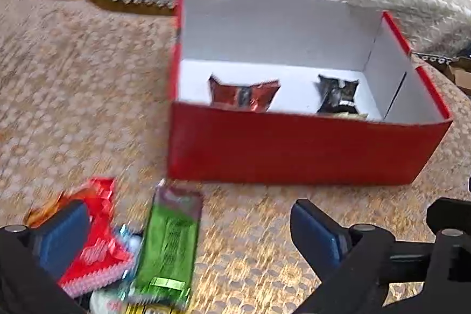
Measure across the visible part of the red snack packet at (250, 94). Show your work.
Actual size: about 6.7 cm
Endpoints: (210, 91), (274, 96)
Size in the image = sqrt((274 - 210)^2 + (96 - 91)^2) = 64 px
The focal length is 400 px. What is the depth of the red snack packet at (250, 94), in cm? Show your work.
Depth = focal length * actual size / size in the image = 400 * 6.7 / 64 = 41.9 cm
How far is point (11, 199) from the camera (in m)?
0.366
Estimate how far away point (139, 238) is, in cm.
33.3
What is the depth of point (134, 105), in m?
0.475
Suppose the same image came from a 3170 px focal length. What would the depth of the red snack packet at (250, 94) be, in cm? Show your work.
Depth = focal length * actual size / size in the image = 3170 * 6.7 / 64 = 331.9 cm
